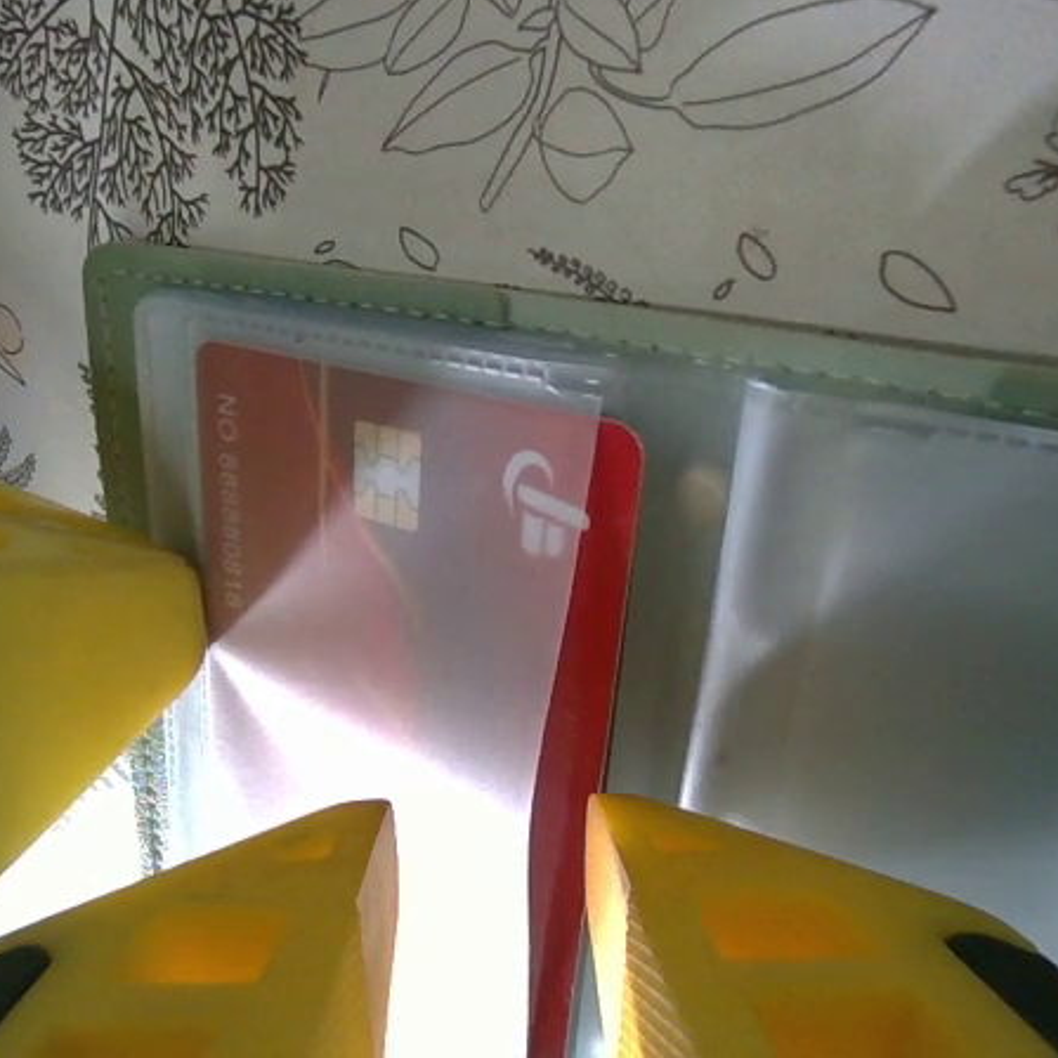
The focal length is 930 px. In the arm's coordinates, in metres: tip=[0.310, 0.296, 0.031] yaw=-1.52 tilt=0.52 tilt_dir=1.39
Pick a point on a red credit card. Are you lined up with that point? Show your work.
Red credit card: at (338, 520)
Going straight down, the gripper lands at: (531, 793)
Error right in the image: about -0.023 m
Error up in the image: about 0.028 m
Image right, in the arm's axes = (cos(yaw), sin(yaw)) = (cos(-1.52), sin(-1.52)) = (0.051, -0.999)
Image up, in the arm's axes = (-sin(yaw), cos(yaw)) = (0.999, 0.051)
Move = error right * image right + error up * image up = -0.023 * (0.051, -0.999) + 0.028 * (0.999, 0.051) = (0.027, 0.024) m
Target = tip + move = (0.310, 0.296) + (0.027, 0.024) = (0.337, 0.320) m
Length of the move = sqrt(0.027^2 + 0.024^2) = 0.036 m
Lined up (within 0.02 m)? 0.036 >= 0.02, so no
